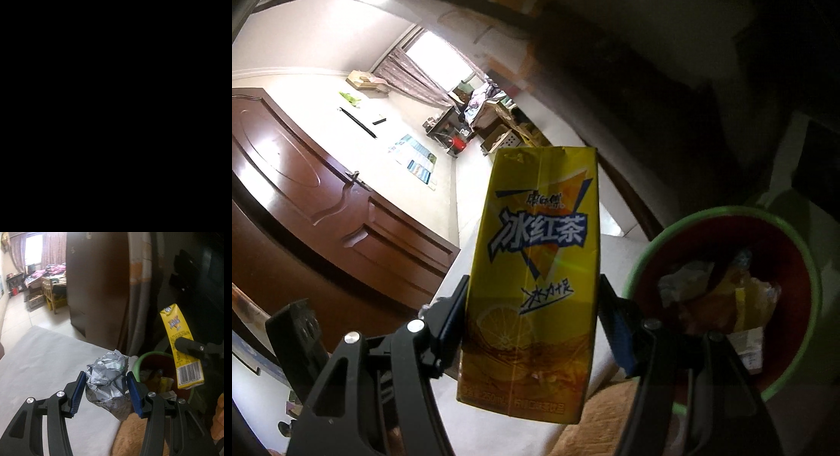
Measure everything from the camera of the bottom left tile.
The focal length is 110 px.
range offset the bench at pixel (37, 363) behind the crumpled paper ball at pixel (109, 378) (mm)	202
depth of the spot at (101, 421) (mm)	217
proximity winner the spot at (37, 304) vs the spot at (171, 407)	spot at (171, 407)
